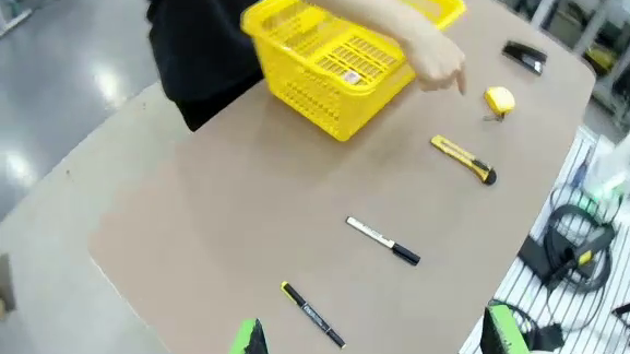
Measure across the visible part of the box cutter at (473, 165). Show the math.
Physical size: about 14.3 cm
Edges: (435, 136), (494, 181)
Size in pixels = sqrt((494 - 435)^2 + (181 - 136)^2) = 74 px
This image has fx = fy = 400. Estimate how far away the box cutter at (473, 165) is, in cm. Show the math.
Depth = focal length * physical size / size in pixels = 400 * 14.3 / 74 = 77.3 cm
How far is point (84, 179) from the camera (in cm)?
156.4
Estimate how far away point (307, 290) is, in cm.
59.2
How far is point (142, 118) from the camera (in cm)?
175.5
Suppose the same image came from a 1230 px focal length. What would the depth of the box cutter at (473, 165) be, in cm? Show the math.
Depth = focal length * physical size / size in pixels = 1230 * 14.3 / 74 = 237.7 cm
